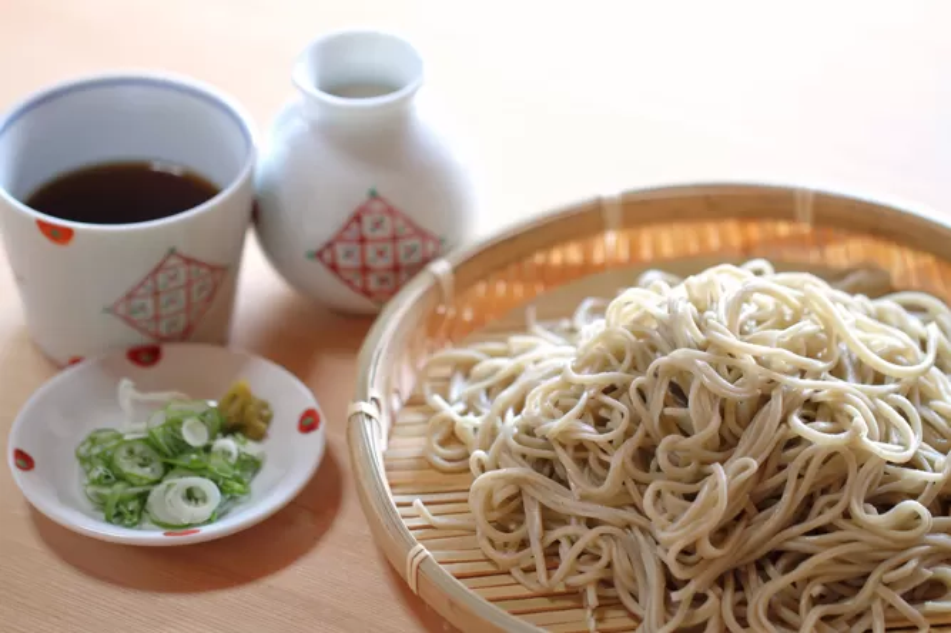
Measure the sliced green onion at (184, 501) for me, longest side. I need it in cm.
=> It's about 2.3 centimeters long.
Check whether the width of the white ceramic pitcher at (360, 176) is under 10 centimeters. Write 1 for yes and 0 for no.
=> 1
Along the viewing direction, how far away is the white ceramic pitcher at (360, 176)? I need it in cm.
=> Looks like 64.4 centimeters.
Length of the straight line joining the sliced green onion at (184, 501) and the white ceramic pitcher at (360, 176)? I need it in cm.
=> That's roughly 12.8 centimeters.
